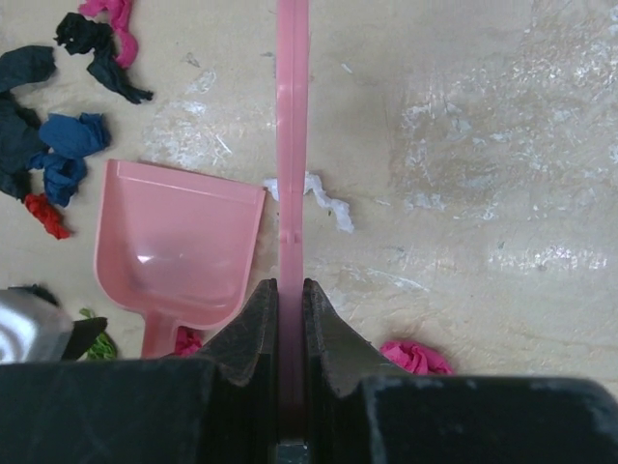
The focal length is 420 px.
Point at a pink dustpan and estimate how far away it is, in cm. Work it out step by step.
Pixel: (178, 226)
Opposite edges: (95, 251), (247, 279)
Size in pixels = √((247 - 95)² + (279 - 251)²) = 155 px
True size ≈ 13.7 cm
Depth = focal length × true size / size in pixels = 420 × 13.7 / 155 = 37.1 cm
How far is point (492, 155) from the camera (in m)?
0.281
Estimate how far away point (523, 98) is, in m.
0.267
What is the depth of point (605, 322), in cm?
28.5
